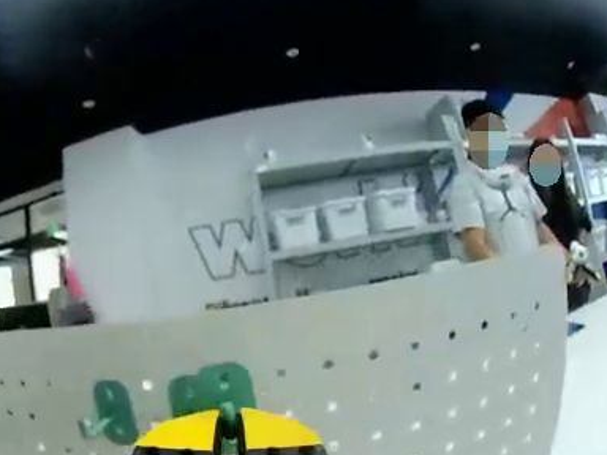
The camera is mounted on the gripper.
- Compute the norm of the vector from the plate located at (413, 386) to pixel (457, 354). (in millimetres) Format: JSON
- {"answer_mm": 34}
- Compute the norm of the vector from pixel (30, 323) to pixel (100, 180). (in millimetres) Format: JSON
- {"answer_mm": 1705}
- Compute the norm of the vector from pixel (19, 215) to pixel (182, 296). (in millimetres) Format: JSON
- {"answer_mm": 2601}
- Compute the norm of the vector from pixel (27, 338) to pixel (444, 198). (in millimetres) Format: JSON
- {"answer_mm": 2997}
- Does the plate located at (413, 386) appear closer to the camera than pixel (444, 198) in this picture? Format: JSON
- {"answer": true}
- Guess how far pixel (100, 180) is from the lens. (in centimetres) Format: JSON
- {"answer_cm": 248.2}
